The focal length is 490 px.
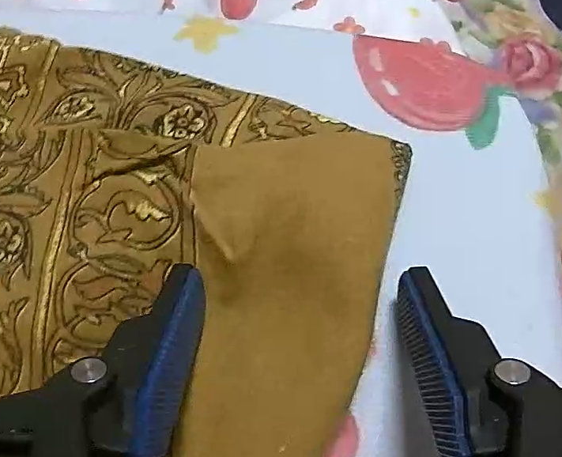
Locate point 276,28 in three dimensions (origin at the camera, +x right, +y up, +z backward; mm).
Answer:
(-2, 77, -179)

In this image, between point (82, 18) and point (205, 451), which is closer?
point (205, 451)

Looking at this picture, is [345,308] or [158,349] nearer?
[158,349]

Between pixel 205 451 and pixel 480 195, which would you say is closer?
pixel 205 451

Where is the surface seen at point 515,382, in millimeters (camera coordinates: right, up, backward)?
(40, -28, -75)

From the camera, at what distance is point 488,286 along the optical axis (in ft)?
0.416

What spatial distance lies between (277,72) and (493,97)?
0.079m

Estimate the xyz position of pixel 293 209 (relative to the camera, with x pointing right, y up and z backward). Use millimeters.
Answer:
(3, 5, -128)

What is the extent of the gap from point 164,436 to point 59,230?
0.073 meters

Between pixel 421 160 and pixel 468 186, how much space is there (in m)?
0.017

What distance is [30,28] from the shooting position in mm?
184

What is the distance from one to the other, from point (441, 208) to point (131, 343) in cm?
9.5

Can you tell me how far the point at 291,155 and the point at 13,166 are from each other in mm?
90

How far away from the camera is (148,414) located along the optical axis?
0.251ft

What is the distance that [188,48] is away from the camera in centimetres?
17.4

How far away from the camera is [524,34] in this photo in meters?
0.583

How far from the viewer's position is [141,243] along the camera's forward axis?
0.420ft

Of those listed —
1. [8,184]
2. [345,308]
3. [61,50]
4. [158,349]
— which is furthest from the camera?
[61,50]

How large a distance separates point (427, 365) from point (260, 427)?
0.039 m

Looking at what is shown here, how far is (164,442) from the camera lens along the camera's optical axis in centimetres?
8.2

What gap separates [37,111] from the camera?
0.493ft

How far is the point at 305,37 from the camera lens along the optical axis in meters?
0.175

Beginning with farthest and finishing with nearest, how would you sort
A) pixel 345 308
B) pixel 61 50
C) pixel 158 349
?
pixel 61 50, pixel 345 308, pixel 158 349
